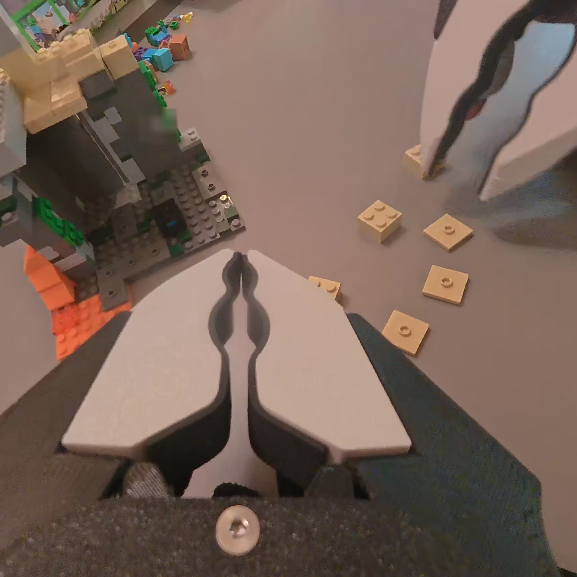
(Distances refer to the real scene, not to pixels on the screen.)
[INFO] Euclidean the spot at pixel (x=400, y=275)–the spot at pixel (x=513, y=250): 5 centimetres.
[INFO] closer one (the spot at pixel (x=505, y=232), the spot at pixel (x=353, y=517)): The spot at pixel (x=353, y=517).
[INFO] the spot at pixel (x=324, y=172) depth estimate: 23 centimetres.
